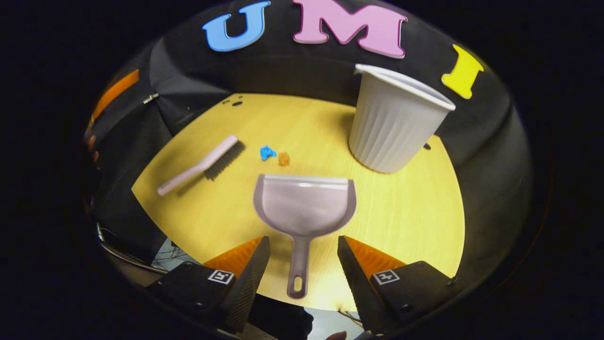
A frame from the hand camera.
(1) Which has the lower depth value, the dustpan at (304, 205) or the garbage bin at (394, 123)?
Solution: garbage bin
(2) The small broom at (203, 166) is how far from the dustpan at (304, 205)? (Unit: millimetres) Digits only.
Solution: 260
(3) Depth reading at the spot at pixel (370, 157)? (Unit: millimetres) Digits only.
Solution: 330
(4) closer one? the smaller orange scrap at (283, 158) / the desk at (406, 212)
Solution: desk
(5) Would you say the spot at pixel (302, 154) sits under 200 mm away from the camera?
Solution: nope
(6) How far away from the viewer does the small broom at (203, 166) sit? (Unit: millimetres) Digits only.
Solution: 304
